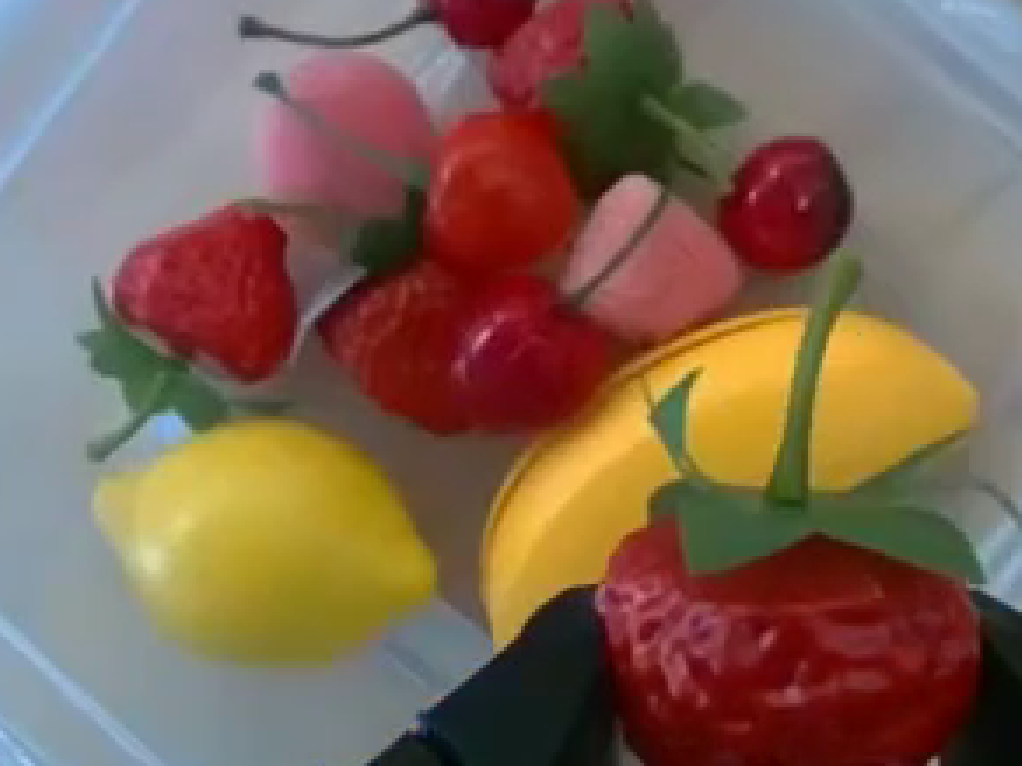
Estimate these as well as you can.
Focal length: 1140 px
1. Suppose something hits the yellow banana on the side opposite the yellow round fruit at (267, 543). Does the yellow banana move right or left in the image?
left
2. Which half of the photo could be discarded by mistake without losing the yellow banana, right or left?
left
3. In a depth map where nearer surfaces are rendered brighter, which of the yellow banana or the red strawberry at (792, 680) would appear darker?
the yellow banana
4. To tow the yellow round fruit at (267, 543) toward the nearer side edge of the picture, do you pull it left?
yes
